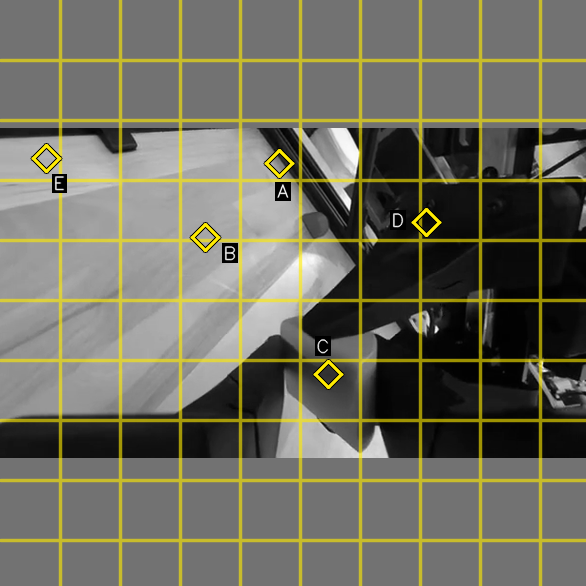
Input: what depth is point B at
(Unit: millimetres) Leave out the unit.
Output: 275
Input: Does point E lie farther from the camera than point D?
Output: Yes.
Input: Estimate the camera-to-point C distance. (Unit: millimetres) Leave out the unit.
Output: 87
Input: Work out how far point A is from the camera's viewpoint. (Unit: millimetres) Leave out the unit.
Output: 458
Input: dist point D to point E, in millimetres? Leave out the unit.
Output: 232
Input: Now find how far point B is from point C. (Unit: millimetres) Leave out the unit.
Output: 219
